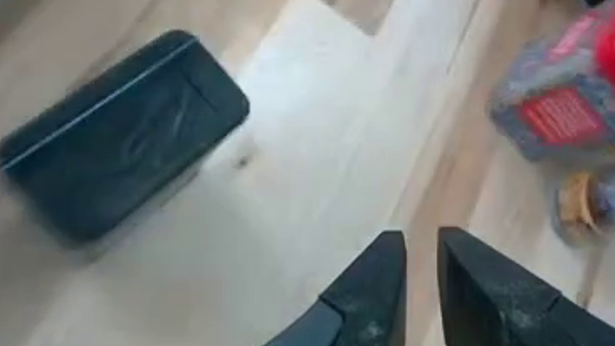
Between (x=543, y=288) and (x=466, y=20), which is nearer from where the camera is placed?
(x=543, y=288)

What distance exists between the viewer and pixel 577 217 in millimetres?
272

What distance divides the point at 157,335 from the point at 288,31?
13.7 centimetres

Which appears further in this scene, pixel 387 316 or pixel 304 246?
pixel 304 246

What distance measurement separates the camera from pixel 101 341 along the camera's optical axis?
0.20m

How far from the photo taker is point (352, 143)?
248 millimetres

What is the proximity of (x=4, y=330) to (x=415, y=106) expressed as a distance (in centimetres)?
18.9

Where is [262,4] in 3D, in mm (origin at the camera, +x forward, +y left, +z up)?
(245, 19, 76)

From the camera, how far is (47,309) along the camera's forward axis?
196mm

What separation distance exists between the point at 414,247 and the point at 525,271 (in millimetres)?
172

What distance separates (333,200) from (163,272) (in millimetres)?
75

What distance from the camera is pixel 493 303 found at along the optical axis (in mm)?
69

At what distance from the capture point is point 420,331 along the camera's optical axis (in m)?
0.24

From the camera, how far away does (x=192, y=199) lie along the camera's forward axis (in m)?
0.22

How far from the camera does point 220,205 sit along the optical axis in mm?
223

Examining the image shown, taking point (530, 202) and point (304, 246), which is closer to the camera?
point (304, 246)

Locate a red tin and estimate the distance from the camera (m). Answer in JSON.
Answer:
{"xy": [600, 74], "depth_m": 0.220}

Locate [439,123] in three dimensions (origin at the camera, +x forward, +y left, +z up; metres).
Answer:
(0.267, -0.066, 0.025)
